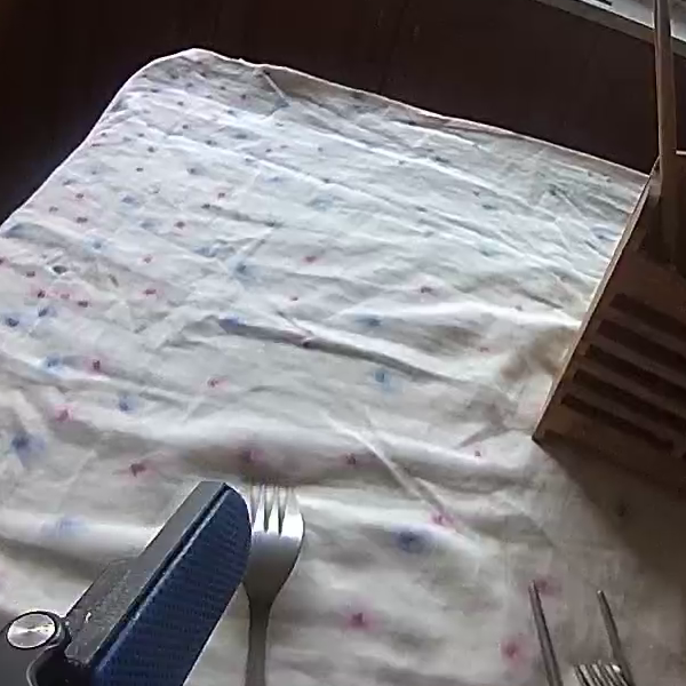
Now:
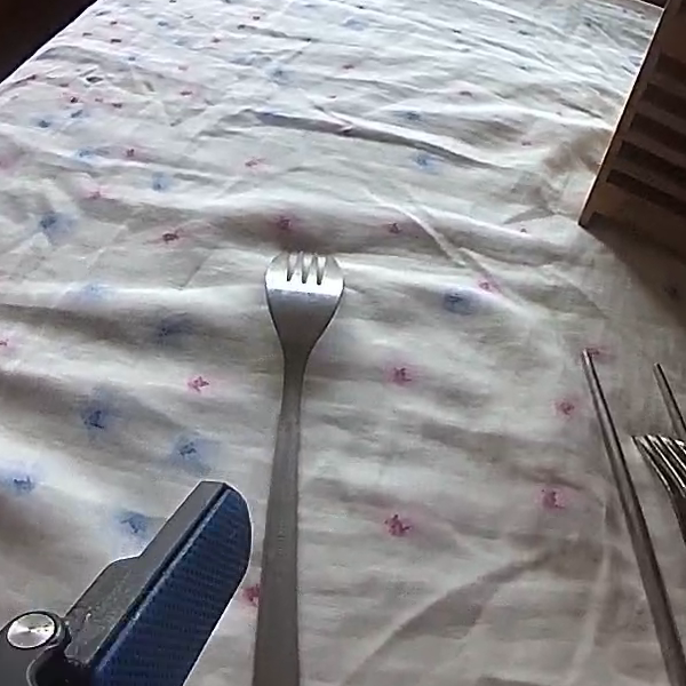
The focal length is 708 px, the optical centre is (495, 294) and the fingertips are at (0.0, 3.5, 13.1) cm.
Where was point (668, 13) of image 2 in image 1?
[628, 247]
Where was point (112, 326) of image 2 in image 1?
[87, 565]
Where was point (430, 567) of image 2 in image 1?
out of view
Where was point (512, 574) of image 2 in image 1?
out of view
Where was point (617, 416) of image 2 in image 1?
[559, 649]
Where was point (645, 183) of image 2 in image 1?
[598, 408]
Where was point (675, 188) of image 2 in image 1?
[627, 412]
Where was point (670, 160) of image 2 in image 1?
[624, 388]
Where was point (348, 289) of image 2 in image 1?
[307, 531]
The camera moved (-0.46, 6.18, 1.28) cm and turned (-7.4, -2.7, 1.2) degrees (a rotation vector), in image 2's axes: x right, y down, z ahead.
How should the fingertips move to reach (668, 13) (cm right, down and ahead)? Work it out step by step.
In image 1: (628, 247)
Lens distortion: too large to triangulate
Depth ≈ 27.2 cm
Right of the camera ≈ 7.2 cm
Down from the camera ≈ -11.7 cm
Offset = (right, down, depth) - fingertips = (7.2, -11.7, 27.2) - (0.0, 3.5, 13.1) = (7.2, -15.2, 14.1) cm
Is that point where the fingertips would close? no
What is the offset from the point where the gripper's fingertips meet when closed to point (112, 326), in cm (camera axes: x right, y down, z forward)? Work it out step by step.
In image 1: (87, 565)
Lens distortion: too large to triangulate
Depth ≈ 21.7 cm
Right of the camera ≈ -13.1 cm
Down from the camera ≈ 1.1 cm
Offset = (right, down, depth) - fingertips = (-13.1, 1.1, 21.7) - (0.0, 3.5, 13.1) = (-13.1, -2.4, 8.6) cm
Is that point where the fingertips would close? no
